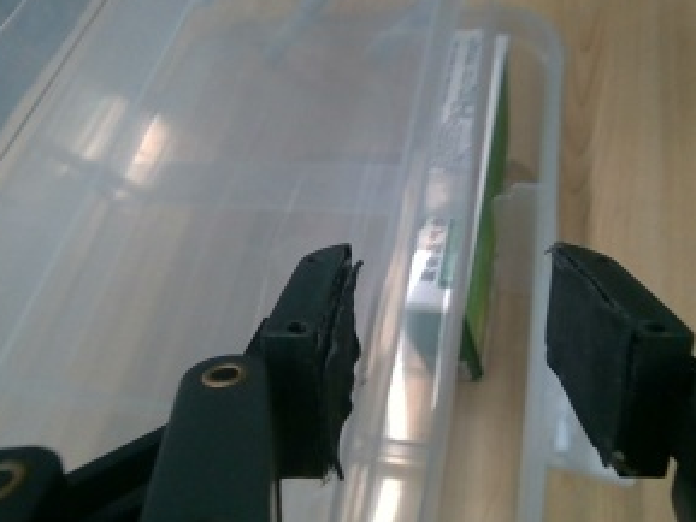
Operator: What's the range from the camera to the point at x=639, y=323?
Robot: Around 70 mm.
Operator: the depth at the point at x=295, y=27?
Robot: It's 428 mm away.
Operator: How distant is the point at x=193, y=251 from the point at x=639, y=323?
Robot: I get 314 mm.
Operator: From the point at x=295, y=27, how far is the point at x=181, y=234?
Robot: I get 196 mm.
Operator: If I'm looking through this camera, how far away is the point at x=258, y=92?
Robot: I'd estimate 404 mm.
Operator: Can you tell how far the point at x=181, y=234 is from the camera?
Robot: 362 mm, roughly.
